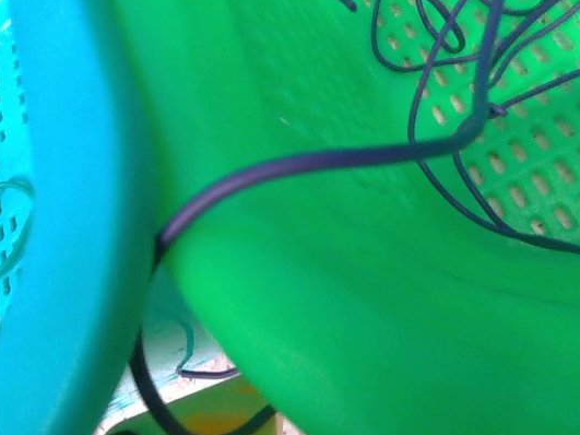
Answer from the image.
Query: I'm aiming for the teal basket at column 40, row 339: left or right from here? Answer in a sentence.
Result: For the teal basket at column 40, row 339, it's left.
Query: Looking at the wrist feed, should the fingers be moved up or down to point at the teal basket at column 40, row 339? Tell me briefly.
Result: Up in the wrist-cam view.
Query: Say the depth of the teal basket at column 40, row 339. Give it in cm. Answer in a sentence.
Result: Its depth is about 3.9 cm.
